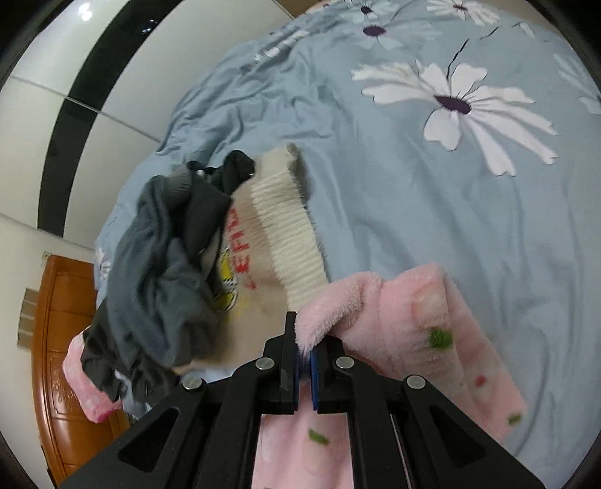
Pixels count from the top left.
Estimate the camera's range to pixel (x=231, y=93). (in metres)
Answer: That's 0.44m.
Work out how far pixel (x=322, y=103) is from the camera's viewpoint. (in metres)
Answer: Pixel (x=322, y=103) sits about 0.28m away.
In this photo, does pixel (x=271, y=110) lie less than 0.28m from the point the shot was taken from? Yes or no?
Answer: no
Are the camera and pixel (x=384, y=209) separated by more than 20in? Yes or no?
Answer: no
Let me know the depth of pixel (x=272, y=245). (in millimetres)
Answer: Around 245mm.
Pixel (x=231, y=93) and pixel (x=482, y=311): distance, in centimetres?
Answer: Estimated: 62cm.
